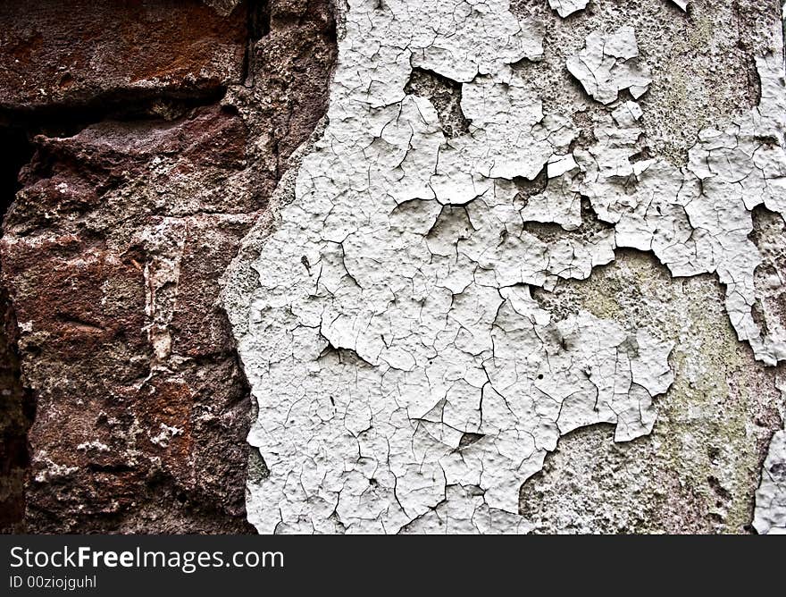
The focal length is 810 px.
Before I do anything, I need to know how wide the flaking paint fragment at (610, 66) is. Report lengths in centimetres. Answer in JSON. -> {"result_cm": 3.2}
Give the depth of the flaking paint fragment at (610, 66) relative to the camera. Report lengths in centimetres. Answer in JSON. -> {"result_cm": 30.5}
